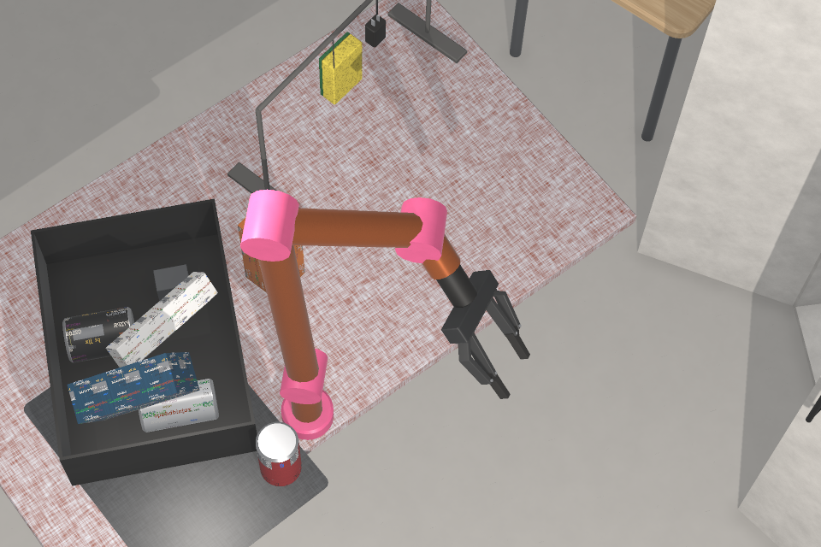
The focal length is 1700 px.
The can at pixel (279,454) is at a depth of 2.6 metres.
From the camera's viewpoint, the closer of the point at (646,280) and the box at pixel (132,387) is the box at pixel (132,387).
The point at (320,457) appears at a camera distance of 3.6 metres.
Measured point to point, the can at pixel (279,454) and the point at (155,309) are 0.3 metres apart.
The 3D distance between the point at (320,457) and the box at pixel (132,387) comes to 1.1 metres.
